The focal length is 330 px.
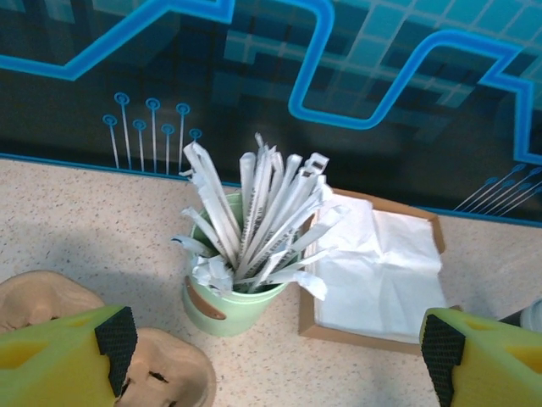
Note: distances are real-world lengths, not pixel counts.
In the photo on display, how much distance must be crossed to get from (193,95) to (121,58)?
0.283 feet

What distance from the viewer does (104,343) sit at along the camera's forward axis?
80 mm

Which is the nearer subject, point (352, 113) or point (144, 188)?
point (352, 113)

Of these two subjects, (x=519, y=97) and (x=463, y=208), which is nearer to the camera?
(x=519, y=97)

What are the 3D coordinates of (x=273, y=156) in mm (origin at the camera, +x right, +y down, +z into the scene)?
(3, -42, 297)

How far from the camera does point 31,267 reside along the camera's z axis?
0.388m

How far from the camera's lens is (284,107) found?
42.4 cm

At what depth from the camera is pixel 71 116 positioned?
42.3 centimetres

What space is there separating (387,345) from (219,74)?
0.391 metres

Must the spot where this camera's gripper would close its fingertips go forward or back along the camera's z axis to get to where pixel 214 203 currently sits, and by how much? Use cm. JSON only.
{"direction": "forward", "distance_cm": 19.1}

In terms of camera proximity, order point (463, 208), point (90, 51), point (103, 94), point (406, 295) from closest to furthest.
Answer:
point (90, 51) < point (103, 94) < point (406, 295) < point (463, 208)

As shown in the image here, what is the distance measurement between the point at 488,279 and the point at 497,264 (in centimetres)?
4.6

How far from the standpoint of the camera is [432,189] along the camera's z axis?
1.915 ft

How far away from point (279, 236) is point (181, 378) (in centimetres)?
16.4

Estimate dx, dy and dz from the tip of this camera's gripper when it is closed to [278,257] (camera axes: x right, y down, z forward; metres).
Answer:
(0.005, 0.011, 0.183)

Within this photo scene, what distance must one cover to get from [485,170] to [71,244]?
0.632 meters

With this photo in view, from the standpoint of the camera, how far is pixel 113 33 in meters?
0.337

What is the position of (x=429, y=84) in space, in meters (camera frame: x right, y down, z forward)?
(0.194, -0.145, 0.400)

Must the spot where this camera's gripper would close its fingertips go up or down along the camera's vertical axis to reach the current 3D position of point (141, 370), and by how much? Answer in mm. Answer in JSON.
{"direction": "down", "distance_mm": 127}

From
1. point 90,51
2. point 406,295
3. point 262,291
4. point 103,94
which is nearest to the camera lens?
point 262,291

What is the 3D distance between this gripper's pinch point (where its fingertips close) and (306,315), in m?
0.338

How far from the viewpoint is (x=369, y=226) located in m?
0.485

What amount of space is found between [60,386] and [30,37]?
1.317 ft

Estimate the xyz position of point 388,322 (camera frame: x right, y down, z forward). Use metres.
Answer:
(0.148, 0.150, 0.412)

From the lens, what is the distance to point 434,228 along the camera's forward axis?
523 millimetres

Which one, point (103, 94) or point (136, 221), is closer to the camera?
point (103, 94)

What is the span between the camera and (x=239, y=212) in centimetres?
33.1
